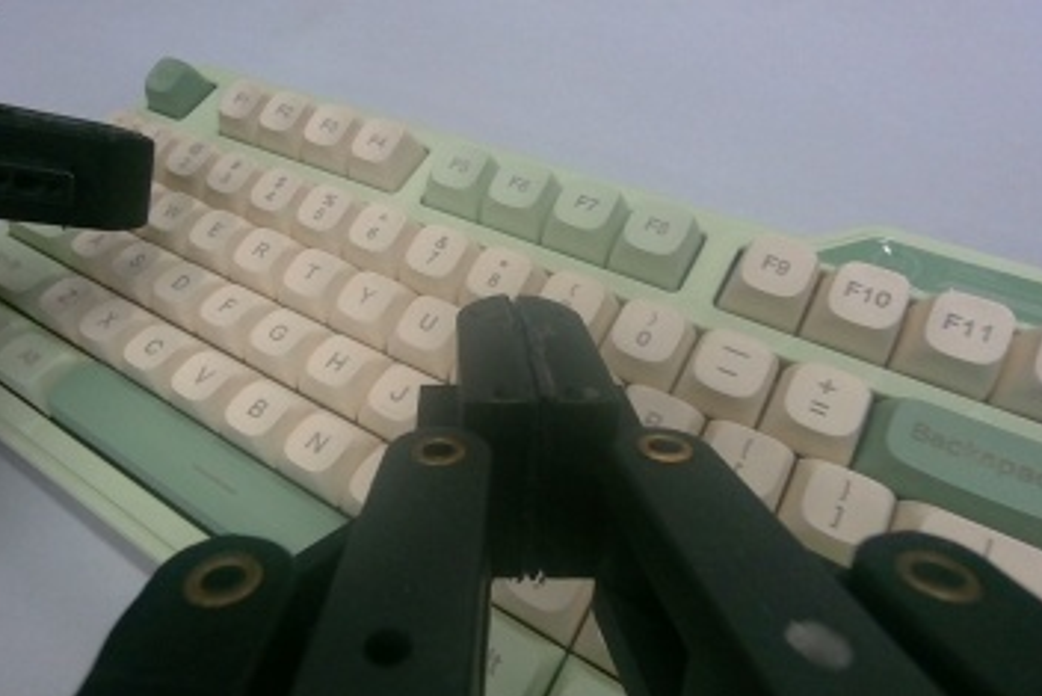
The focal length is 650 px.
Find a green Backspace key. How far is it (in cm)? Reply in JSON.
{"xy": [987, 457], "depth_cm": 11.6}
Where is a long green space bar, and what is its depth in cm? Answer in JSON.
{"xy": [190, 451], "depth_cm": 14.7}
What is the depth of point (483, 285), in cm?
15.6
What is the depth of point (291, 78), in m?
0.28
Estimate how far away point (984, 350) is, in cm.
12.5
